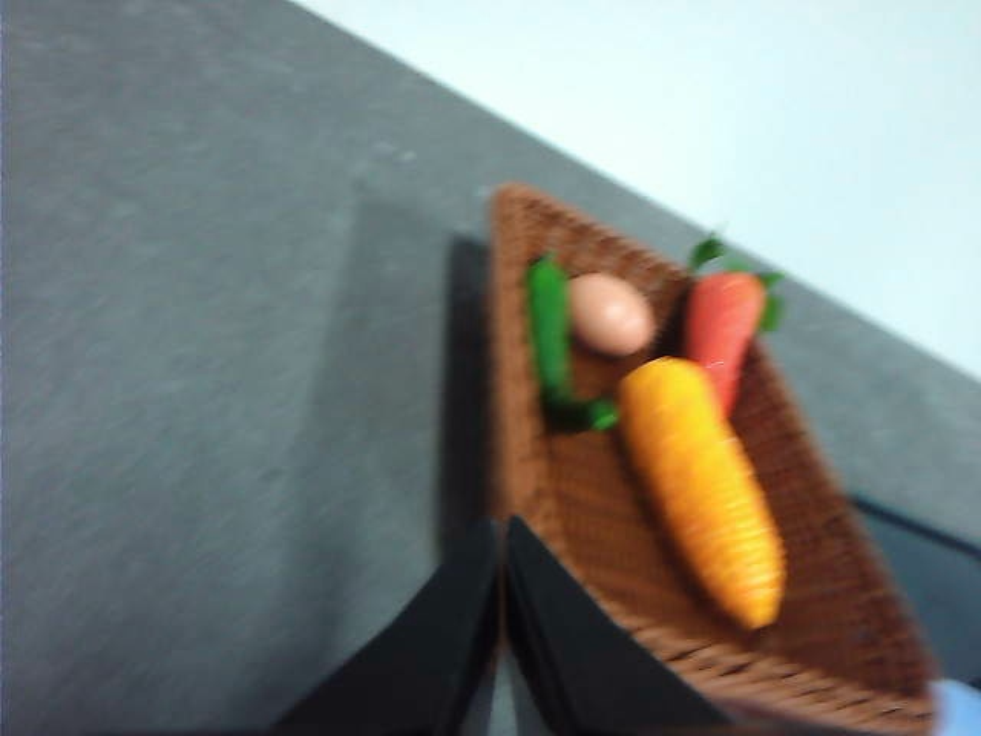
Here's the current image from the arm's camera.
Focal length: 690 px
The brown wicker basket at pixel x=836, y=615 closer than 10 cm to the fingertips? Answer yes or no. No.
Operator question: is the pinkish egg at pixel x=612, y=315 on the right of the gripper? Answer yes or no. Yes.
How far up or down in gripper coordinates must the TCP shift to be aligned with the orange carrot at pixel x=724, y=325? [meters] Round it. Down 0.05 m.
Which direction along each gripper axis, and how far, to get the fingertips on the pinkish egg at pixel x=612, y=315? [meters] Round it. Right 0.06 m, down 0.04 m, forward 0.28 m.
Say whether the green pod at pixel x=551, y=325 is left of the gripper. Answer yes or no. No.
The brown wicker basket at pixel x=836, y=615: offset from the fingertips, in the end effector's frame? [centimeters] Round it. Right 15 cm, down 14 cm, forward 15 cm.
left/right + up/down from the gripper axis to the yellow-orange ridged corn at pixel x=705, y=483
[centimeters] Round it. Right 9 cm, down 9 cm.
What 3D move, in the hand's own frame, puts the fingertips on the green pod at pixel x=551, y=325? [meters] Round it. Right 0.02 m, down 0.04 m, forward 0.25 m.
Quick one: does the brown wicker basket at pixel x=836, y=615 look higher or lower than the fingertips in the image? Lower.
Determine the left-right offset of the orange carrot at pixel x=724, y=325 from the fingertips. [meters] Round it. Right 0.13 m.
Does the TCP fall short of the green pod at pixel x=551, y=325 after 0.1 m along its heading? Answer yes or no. Yes.
